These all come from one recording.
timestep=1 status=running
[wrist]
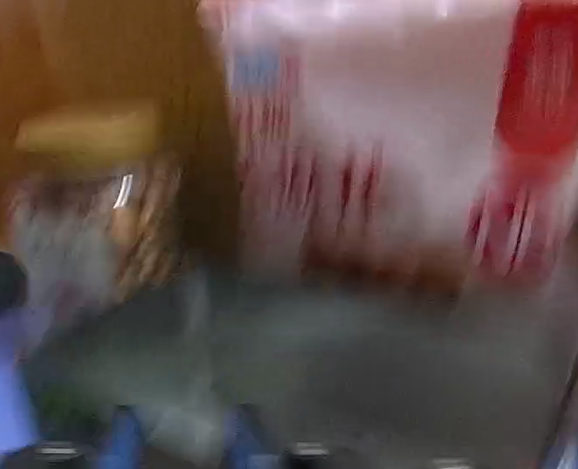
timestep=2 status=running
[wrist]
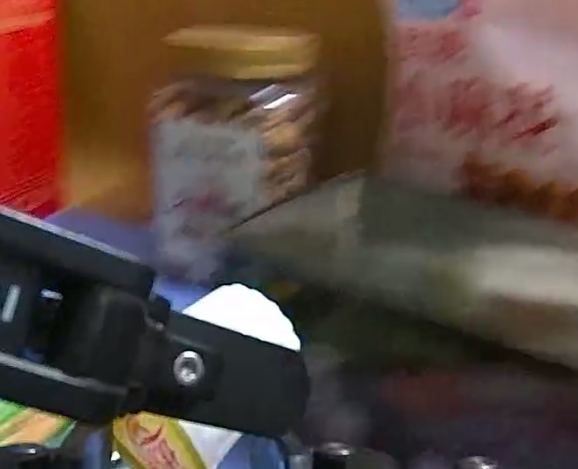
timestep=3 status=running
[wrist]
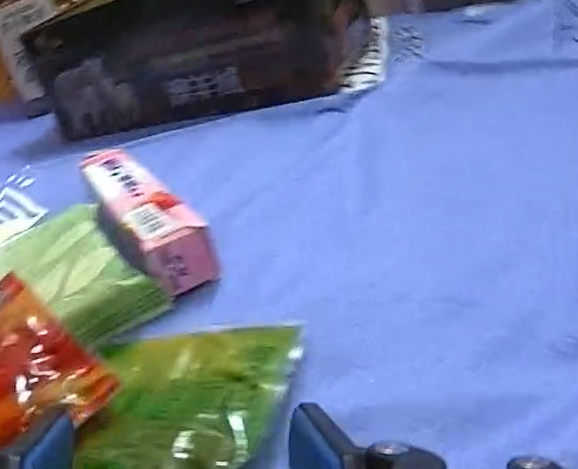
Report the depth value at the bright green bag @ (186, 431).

In this image, the depth of the bright green bag @ (186, 431) is roughly 131 mm.

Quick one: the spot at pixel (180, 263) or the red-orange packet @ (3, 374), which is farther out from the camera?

Given the red-orange packet @ (3, 374) and the spot at pixel (180, 263), the farther one from the lens is the spot at pixel (180, 263).

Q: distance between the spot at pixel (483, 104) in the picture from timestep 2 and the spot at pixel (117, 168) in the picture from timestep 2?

The distance of the spot at pixel (483, 104) in the picture from timestep 2 from the spot at pixel (117, 168) in the picture from timestep 2 is about 301 mm.

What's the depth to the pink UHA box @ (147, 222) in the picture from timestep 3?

The distance from the camera to the pink UHA box @ (147, 222) in the picture from timestep 3 is 233 mm.

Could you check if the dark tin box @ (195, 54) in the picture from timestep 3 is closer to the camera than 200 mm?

nope

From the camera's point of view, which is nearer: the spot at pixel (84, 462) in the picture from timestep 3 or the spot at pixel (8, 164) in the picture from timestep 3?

Between the spot at pixel (84, 462) in the picture from timestep 3 and the spot at pixel (8, 164) in the picture from timestep 3, the one more in the foreground is the spot at pixel (84, 462) in the picture from timestep 3.

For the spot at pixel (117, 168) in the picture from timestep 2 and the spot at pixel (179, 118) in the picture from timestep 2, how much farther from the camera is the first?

The spot at pixel (117, 168) in the picture from timestep 2 sits deeper in the scene than the spot at pixel (179, 118) in the picture from timestep 2, by 138 mm.

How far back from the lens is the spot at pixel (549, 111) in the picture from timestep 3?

Judging by eye, the spot at pixel (549, 111) in the picture from timestep 3 is 265 mm from the camera.

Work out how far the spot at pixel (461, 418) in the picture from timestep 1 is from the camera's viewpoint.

Relative to the camera, the spot at pixel (461, 418) in the picture from timestep 1 sits at a depth of 201 mm.

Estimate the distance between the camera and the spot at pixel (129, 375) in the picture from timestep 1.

The spot at pixel (129, 375) in the picture from timestep 1 is at a depth of 236 mm.

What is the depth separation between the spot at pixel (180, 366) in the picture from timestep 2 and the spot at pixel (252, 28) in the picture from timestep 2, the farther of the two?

Relative to the spot at pixel (180, 366) in the picture from timestep 2, the spot at pixel (252, 28) in the picture from timestep 2 is further back by 338 mm.

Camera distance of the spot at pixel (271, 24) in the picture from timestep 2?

In camera coordinates, the spot at pixel (271, 24) in the picture from timestep 2 has a depth of 430 mm.

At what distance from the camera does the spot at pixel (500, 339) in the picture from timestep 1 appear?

The spot at pixel (500, 339) in the picture from timestep 1 has a depth from the camera of 251 mm.

